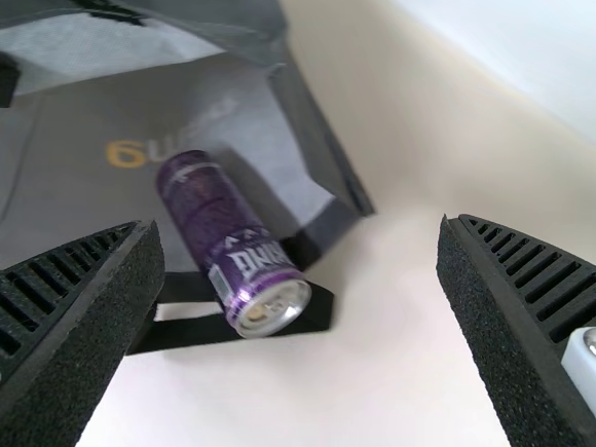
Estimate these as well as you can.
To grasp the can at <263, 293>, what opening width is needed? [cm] 5.6
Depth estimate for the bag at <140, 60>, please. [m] 0.215
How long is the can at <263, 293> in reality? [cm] 16.7
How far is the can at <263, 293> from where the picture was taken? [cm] 26.4
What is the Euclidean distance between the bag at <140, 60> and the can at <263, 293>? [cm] 15.6
